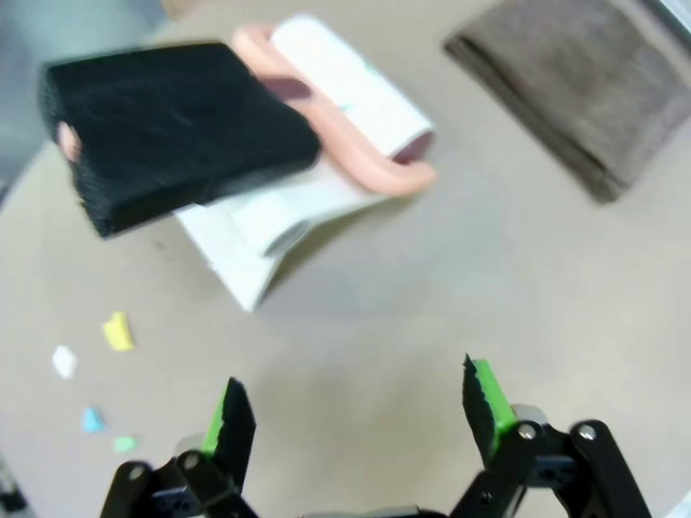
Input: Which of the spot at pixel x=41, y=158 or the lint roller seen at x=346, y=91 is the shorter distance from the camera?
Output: The lint roller seen at x=346, y=91
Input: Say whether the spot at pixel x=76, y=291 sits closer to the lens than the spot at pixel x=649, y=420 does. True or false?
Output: False
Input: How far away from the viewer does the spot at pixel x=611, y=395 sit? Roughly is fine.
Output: Approx. 22 centimeters
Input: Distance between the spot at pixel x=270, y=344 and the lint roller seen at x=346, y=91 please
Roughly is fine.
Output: Approx. 15 centimeters
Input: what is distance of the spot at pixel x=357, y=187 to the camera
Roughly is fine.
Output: Approx. 17 centimeters
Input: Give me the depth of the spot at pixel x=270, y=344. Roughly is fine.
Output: Approx. 24 centimeters
